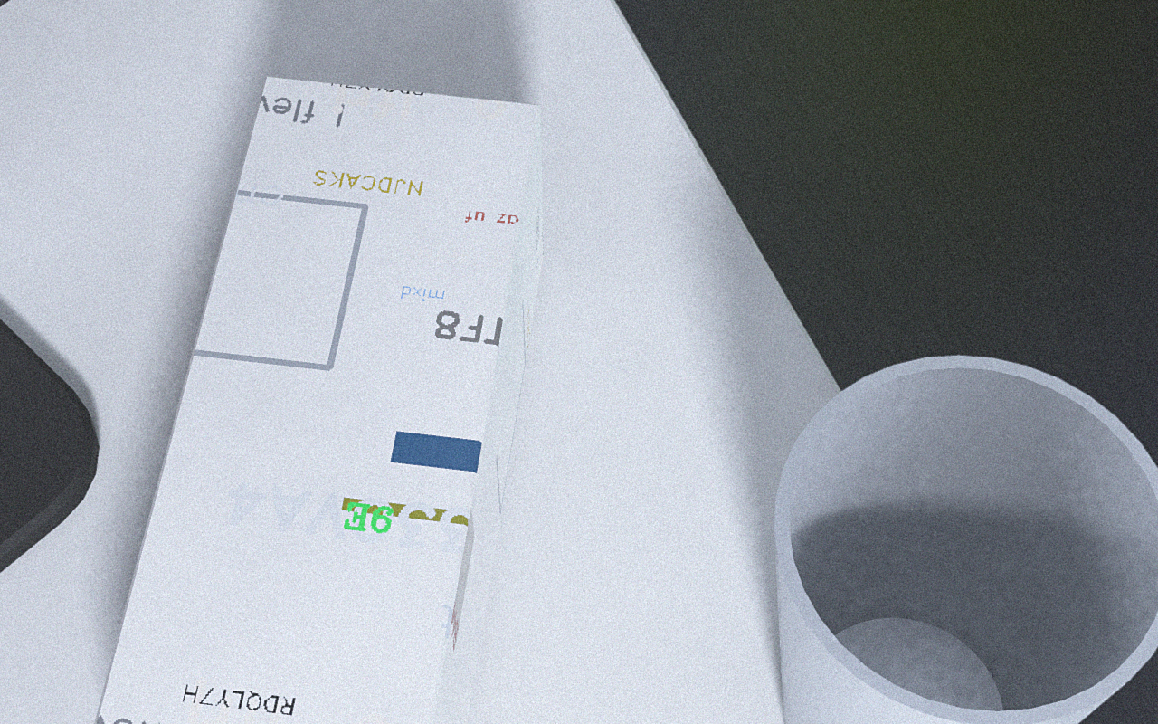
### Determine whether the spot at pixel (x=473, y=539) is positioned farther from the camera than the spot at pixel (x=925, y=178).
no

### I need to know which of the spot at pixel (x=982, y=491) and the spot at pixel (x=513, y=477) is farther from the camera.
The spot at pixel (x=513, y=477).

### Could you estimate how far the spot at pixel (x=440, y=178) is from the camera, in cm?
Roughly 48.2 cm.

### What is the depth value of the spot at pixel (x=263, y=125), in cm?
That's 49.0 cm.

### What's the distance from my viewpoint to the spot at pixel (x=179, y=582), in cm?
The camera is 42.7 cm from the spot at pixel (x=179, y=582).

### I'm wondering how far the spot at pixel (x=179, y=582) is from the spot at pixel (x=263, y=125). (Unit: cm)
About 12.5 cm.

